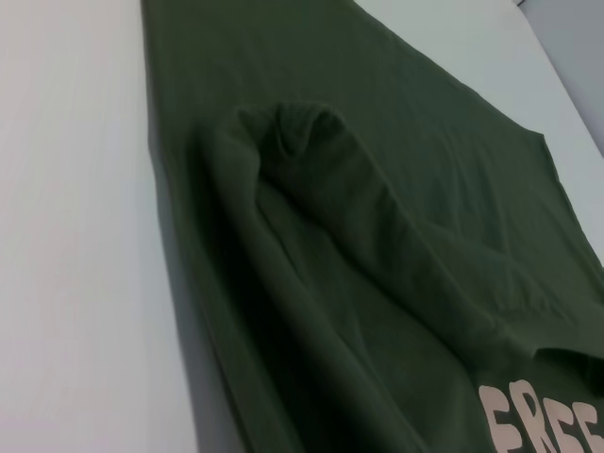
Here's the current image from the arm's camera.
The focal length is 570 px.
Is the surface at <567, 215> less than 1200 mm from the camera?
yes
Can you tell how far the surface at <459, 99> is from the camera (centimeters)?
about 53.8 cm
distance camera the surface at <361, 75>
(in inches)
about 15.9 in
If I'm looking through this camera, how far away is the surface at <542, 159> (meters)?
about 0.608 m
